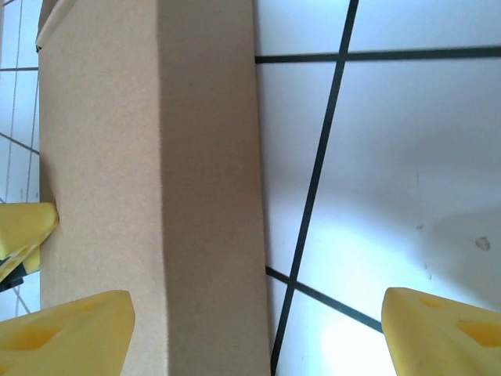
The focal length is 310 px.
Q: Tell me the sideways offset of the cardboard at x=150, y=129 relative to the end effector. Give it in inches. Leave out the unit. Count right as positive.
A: -1.6
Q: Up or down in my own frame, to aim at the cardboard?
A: up
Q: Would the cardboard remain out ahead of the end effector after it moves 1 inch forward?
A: yes
